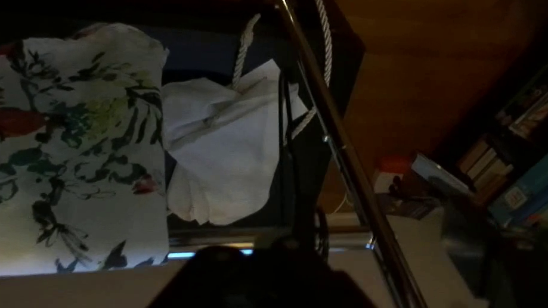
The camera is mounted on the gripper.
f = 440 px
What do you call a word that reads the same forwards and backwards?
A word that reads the same in both directions is called a palindrome.
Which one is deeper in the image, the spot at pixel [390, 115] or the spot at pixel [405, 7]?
the spot at pixel [390, 115]
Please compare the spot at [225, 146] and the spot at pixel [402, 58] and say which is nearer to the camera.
the spot at [225, 146]
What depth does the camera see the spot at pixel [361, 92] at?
approx. 1.34 metres
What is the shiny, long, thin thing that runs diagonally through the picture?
It looks like a metal rail or pole.
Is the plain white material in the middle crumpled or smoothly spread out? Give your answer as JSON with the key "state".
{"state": "crumpled"}
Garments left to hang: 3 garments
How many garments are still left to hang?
There are 3 garments left to hang.
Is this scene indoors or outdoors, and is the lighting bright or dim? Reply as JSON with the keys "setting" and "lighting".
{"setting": "indoors", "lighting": "dim"}
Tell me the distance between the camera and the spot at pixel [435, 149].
approx. 1.59 metres
